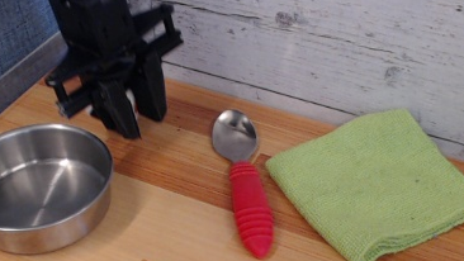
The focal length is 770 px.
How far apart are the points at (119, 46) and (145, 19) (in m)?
0.03
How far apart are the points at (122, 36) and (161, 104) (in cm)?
6.0
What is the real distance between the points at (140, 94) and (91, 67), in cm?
4.8
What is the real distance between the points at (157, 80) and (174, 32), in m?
0.04
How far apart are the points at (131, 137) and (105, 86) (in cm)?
4.6
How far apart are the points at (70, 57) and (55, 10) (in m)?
0.03
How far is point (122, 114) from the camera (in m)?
0.50
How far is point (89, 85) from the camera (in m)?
0.49
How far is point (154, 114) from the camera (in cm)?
53.2
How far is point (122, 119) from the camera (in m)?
0.50
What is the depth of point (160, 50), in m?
0.51
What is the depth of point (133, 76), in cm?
51.9
